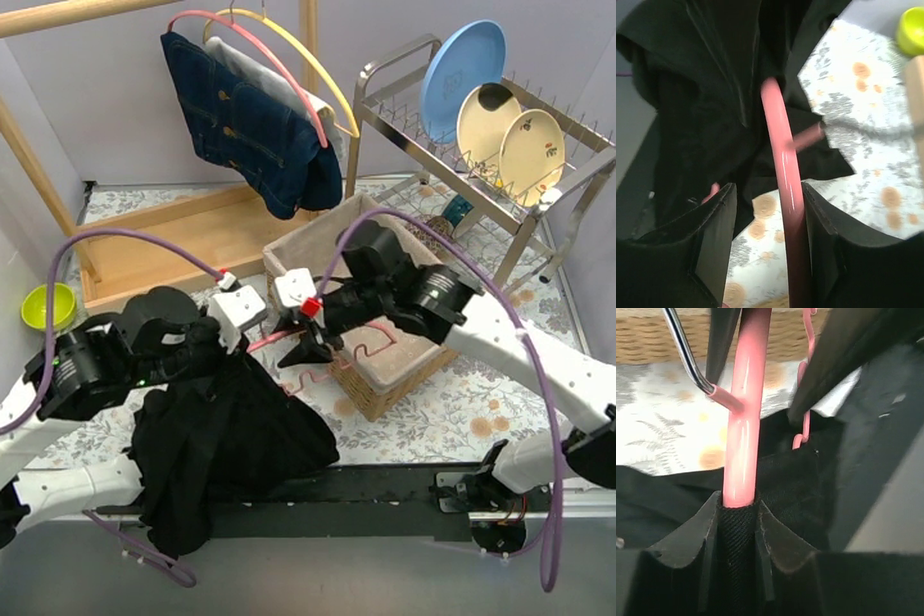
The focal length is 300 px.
is the spot at (820,389) closer than 300 mm to the camera
Yes.
Is it the case that the spot at (660,327) is closer to the camera than the spot at (710,545)?
No.
I'd like the distance from the camera to the spot at (719,431).
Approx. 423 mm.
Measure how far the spot at (758,391) and the spot at (710,545) are from each other.
Approx. 55 mm.
In this picture, how far from the camera is the spot at (790,348)?
Approx. 396 mm.
Could you work out the distance between the spot at (840,481) and the spot at (820,389)?
Approx. 338 mm.
Estimate depth: the spot at (840,481).
Approx. 446 mm.
Distance of the spot at (758,391) from the lens?
Approx. 106 mm.
